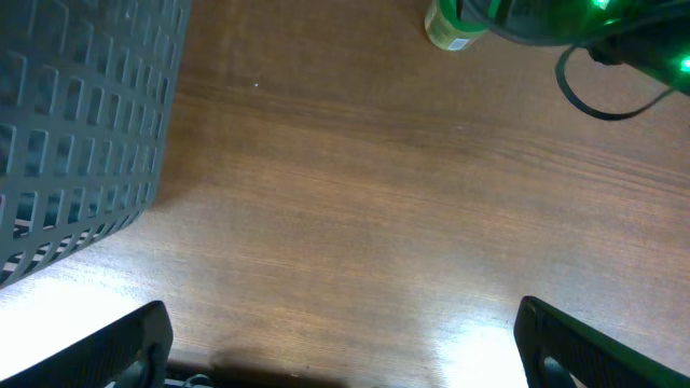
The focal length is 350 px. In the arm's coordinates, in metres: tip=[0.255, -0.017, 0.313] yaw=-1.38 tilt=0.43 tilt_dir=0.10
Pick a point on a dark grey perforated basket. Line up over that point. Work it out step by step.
Dark grey perforated basket: pixel (92, 50)
Going straight down, the gripper lands at: (334, 215)
Gap right in the picture ≈ -0.162 m
Gap up in the picture ≈ 0.125 m
Picture right, in the arm's axes = (cos(yaw), sin(yaw)) = (cos(-1.38), sin(-1.38)) = (0.190, -0.982)
Picture up, in the arm's axes = (-sin(yaw), cos(yaw)) = (0.982, 0.190)
Move = gap right * picture right + gap up * picture up = -0.162 * (0.190, -0.982) + 0.125 * (0.982, 0.190) = (0.092, 0.183) m
New position = tip + move = (0.255, -0.017) + (0.092, 0.183) = (0.347, 0.166) m
Length of the move = sqrt(0.092^2 + 0.183^2) = 0.205 m
Already lined up (within 0.02 m)? 0.205 >= 0.02, so no
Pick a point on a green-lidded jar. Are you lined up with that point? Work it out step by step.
Green-lidded jar: pixel (454, 31)
Going straight down, the gripper lands at: (334, 215)
Gap right in the picture ≈ 0.123 m
Gap up in the picture ≈ 0.198 m
Picture right, in the arm's axes = (cos(yaw), sin(yaw)) = (cos(-1.38), sin(-1.38)) = (0.190, -0.982)
Picture up, in the arm's axes = (-sin(yaw), cos(yaw)) = (0.982, 0.190)
Move = gap right * picture right + gap up * picture up = 0.123 * (0.190, -0.982) + 0.198 * (0.982, 0.190) = (0.218, -0.083) m
New position = tip + move = (0.255, -0.017) + (0.218, -0.083) = (0.473, -0.100) m
Length of the move = sqrt(0.218^2 + (-0.083)^2) = 0.233 m
Lined up (within 0.02 m)? 0.233 >= 0.02, so no
